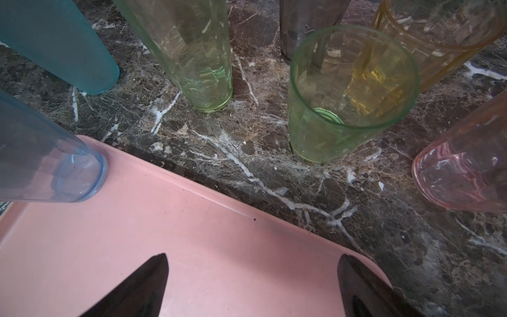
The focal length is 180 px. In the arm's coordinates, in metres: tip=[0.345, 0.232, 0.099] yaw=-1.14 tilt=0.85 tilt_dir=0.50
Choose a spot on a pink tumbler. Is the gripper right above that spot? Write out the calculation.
Pink tumbler: at (461, 176)
Going straight down, the gripper lands at: (256, 253)
Offset right in the image ≈ 0.161 m
Offset up in the image ≈ 0.054 m
Image right, in the arm's axes = (cos(yaw), sin(yaw)) = (cos(-1.14), sin(-1.14)) = (0.418, -0.909)
Image up, in the arm's axes = (-sin(yaw), cos(yaw)) = (0.909, 0.418)
Move = offset right × image right + offset up × image up = 0.161 × (0.418, -0.909) + 0.054 × (0.909, 0.418) = (0.116, -0.124) m
Goal = tip + move = (0.345, 0.232) + (0.116, -0.124) = (0.461, 0.108) m
Distance to move = √(0.116² + (-0.124)²) = 0.170 m
Lined up (within 0.02 m)? 0.170 ≥ 0.02, so no
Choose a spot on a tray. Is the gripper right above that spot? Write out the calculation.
Tray: at (192, 233)
Going straight down, the gripper lands at: (256, 253)
Offset right in the image ≈ -0.065 m
Offset up in the image ≈ 0.018 m
Image right, in the arm's axes = (cos(yaw), sin(yaw)) = (cos(-1.14), sin(-1.14)) = (0.418, -0.909)
Image up, in the arm's axes = (-sin(yaw), cos(yaw)) = (0.909, 0.418)
Move = offset right × image right + offset up × image up = -0.065 × (0.418, -0.909) + 0.018 × (0.909, 0.418) = (-0.011, 0.067) m
Goal = tip + move = (0.345, 0.232) + (-0.011, 0.067) = (0.334, 0.299) m
Distance to move = √((-0.011)² + 0.067²) = 0.068 m
Lined up (within 0.02 m)? 0.068 ≥ 0.02, so no
